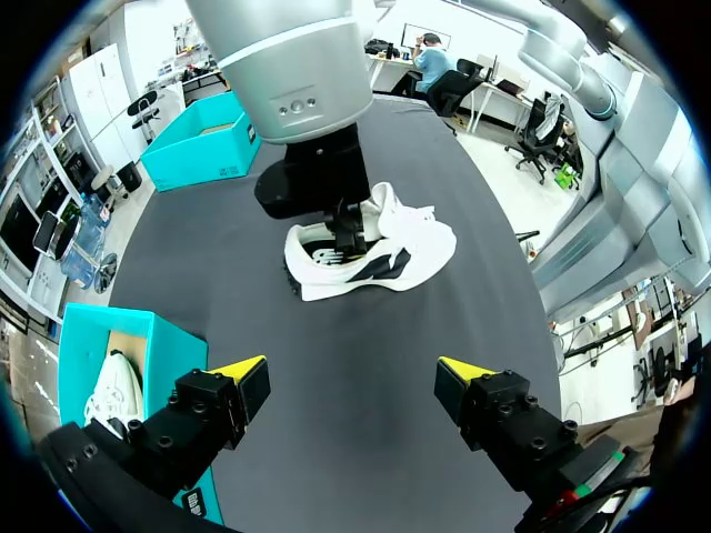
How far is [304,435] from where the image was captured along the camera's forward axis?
0.868 ft

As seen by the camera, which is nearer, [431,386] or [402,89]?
[431,386]

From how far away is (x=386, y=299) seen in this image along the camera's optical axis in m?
0.375

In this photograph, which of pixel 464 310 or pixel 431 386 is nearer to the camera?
pixel 431 386

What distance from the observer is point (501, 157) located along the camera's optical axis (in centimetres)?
218.2

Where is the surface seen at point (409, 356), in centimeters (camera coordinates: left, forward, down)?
(-8.4, 33.2, 12.8)

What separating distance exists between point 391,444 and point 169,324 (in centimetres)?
33.7

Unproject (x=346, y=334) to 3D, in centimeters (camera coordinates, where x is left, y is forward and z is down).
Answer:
(1.2, 34.2, 9.3)

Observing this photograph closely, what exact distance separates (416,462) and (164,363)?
362 mm

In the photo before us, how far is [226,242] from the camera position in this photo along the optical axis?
40.4 centimetres

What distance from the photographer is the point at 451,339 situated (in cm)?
34.9

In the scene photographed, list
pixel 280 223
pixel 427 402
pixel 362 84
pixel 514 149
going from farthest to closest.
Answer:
pixel 514 149 > pixel 280 223 > pixel 427 402 > pixel 362 84

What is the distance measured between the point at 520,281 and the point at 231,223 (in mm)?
622

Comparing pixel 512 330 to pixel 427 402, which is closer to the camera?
pixel 427 402

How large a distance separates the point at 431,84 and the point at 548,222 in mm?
1771

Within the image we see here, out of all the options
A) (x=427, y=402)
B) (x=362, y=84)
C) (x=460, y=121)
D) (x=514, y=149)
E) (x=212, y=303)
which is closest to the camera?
(x=362, y=84)

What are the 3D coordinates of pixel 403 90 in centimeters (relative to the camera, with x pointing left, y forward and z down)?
(-57.2, 204.4, -207.9)

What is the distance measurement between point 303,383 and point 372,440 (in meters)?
0.130

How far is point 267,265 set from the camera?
38.7 centimetres

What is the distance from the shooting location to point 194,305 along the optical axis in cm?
33.8

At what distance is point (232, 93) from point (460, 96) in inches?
87.55

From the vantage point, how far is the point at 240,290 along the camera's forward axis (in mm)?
361

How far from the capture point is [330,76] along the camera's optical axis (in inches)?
3.92
